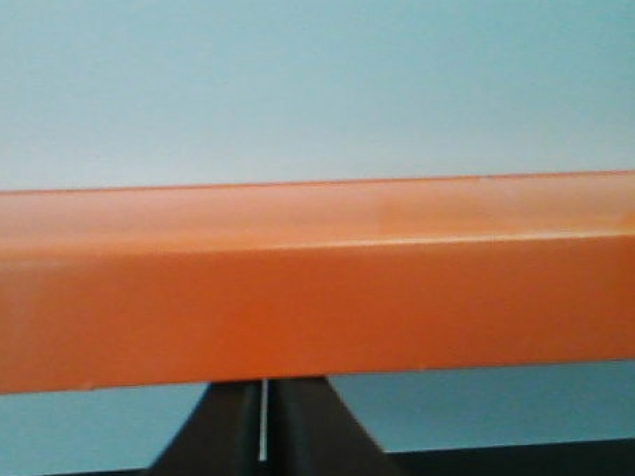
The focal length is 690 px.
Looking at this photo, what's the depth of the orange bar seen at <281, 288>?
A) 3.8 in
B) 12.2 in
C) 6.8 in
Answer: A) 3.8 in
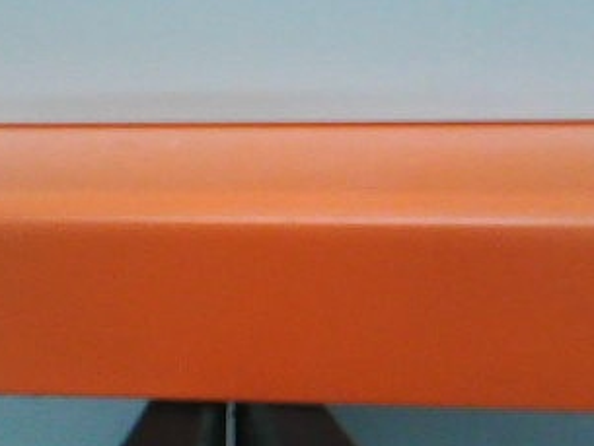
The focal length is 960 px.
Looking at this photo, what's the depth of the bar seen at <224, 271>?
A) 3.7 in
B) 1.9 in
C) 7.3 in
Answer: A) 3.7 in
